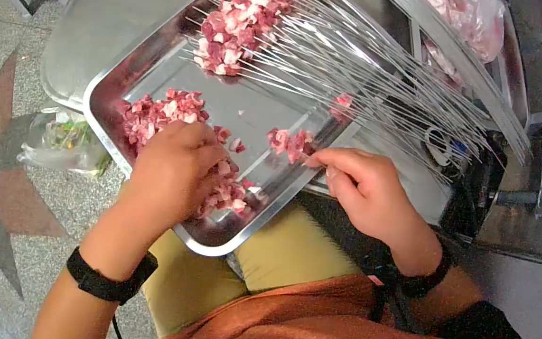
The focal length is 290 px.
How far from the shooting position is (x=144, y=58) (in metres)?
0.347

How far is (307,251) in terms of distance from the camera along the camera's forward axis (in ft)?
1.386

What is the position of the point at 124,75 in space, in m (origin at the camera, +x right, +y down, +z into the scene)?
(-0.197, -0.124, 0.342)

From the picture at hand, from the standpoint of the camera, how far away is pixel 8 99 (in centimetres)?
78.4

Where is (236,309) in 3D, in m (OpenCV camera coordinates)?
(-0.045, 0.207, 0.392)

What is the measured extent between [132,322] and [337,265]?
2.561 ft

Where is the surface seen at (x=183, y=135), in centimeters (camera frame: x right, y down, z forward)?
(-8.0, -3.1, 25.8)

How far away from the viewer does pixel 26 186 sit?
79.8 cm

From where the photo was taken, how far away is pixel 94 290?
8.02 inches

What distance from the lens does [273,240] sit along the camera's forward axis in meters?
0.433

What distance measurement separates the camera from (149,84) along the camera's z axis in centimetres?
34.1

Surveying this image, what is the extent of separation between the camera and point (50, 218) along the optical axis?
2.694ft

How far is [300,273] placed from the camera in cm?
41.8
